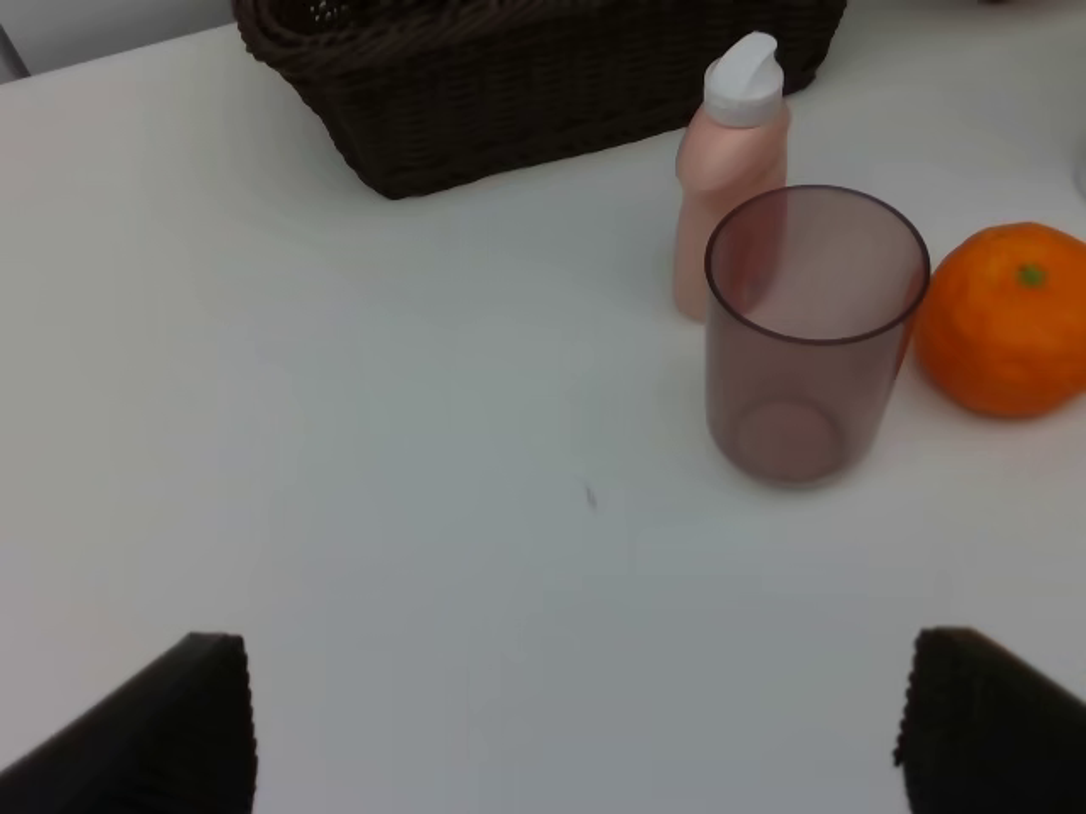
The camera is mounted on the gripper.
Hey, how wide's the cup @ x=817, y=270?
~65 mm.
